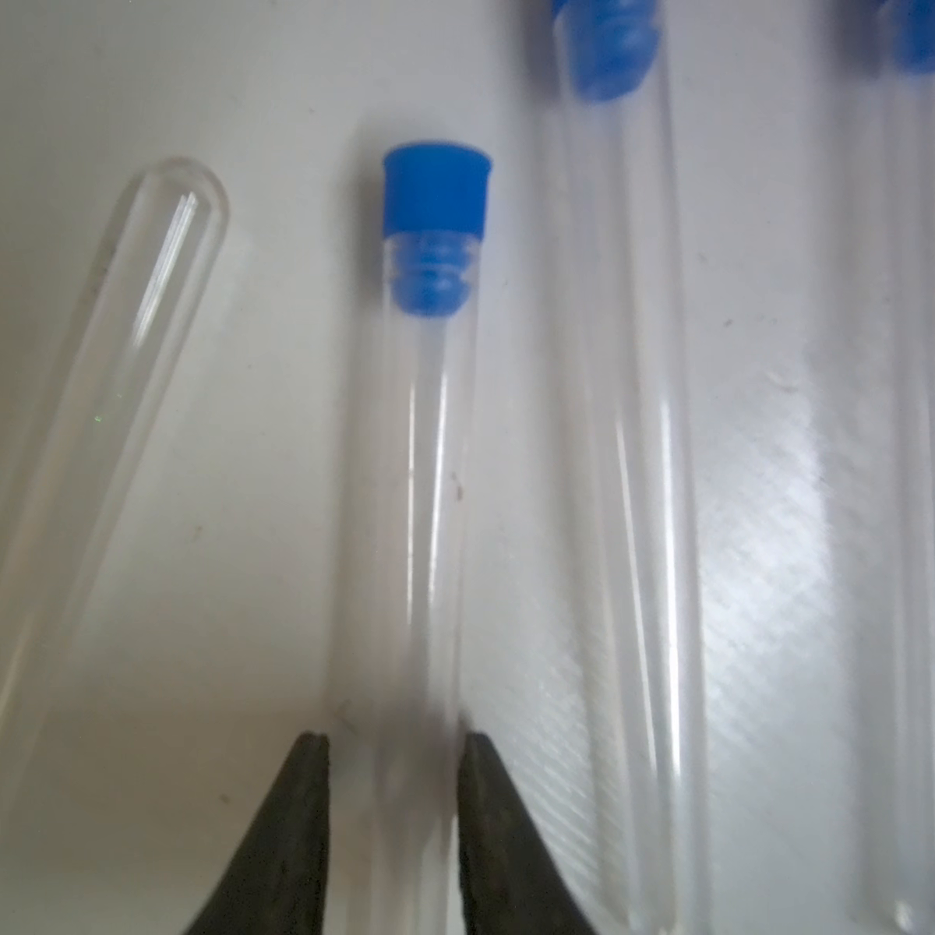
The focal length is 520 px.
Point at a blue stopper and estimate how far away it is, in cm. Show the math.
Pixel: (616, 53)
Edge pixels: (568, 51), (658, 51)
Apparent size = 658 - 568 = 90 px
Real size ≈ 1.3 cm
Depth = focal length · real size / apparent size = 520 · 1.3 / 90 = 7.5 cm
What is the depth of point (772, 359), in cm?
8.5
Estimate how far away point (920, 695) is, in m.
0.089
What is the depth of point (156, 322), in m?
0.092
